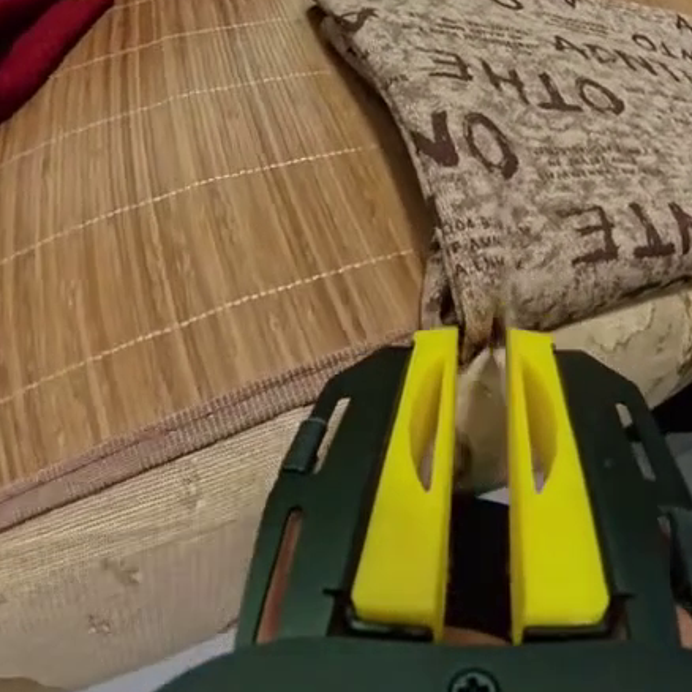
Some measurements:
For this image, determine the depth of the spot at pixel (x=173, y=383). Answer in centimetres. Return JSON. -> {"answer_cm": 24}
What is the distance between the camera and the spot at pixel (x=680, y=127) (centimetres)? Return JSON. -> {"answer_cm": 31}
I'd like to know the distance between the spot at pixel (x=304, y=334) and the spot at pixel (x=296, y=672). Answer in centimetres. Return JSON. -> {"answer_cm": 21}
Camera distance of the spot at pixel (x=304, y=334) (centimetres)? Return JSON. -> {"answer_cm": 26}
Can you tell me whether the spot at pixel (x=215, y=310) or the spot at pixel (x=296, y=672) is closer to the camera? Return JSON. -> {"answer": "spot at pixel (x=296, y=672)"}
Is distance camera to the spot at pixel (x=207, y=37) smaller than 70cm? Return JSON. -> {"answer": true}
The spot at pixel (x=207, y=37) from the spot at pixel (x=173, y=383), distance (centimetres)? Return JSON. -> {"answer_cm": 31}
